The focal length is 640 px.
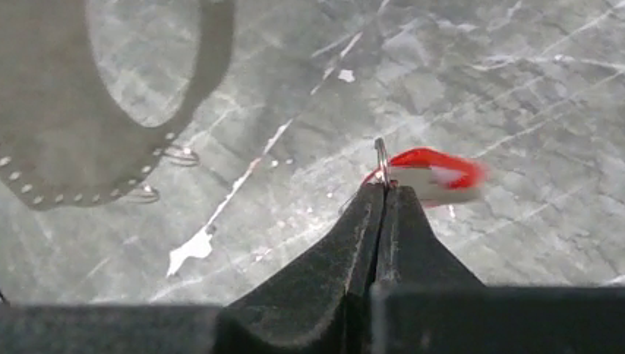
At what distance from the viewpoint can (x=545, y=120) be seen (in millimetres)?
272

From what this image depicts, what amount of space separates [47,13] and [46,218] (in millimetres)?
208

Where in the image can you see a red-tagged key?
[433,170]

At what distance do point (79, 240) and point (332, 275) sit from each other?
34.6 cm

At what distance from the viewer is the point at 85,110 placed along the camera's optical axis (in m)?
0.276

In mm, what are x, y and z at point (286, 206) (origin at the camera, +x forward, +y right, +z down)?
(338, -12, 15)

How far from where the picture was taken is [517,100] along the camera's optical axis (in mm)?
278

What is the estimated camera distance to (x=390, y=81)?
1.013 ft

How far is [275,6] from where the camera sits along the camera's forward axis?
0.340 m

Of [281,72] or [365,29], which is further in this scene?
[281,72]

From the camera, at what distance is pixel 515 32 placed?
0.912ft

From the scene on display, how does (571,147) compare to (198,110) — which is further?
(198,110)

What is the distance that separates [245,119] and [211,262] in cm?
8.0

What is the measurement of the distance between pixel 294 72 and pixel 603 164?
162 millimetres

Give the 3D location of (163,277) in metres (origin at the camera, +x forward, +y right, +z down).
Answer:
(0.377, -0.081, 0.055)

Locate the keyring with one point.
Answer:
[2,50]

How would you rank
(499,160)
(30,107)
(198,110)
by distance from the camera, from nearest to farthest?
(30,107) < (499,160) < (198,110)

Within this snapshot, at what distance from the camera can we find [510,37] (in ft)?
0.916

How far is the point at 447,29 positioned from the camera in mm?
294
